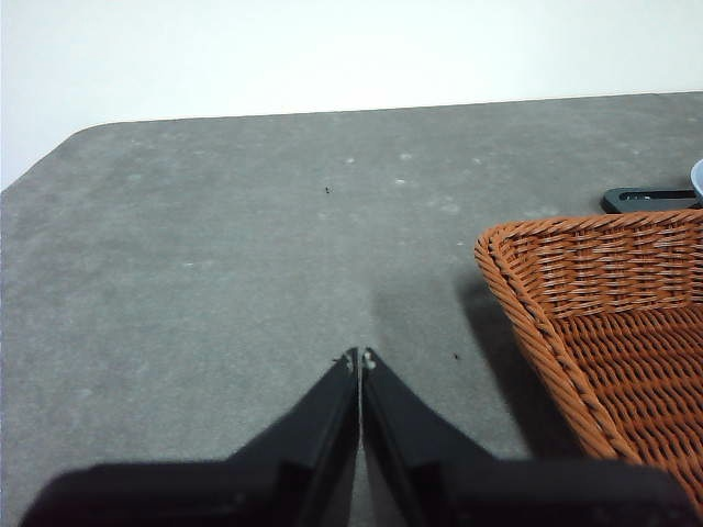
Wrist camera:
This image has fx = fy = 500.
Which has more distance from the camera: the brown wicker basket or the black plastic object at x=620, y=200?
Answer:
The black plastic object lies farther out.
